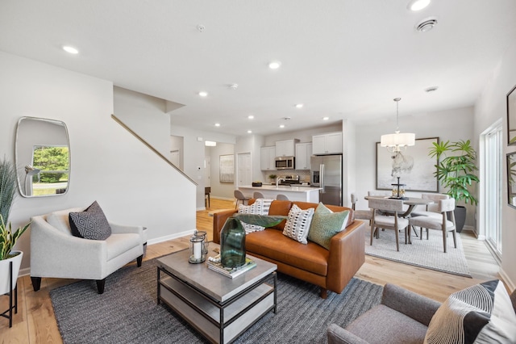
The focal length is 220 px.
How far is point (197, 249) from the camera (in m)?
1.99
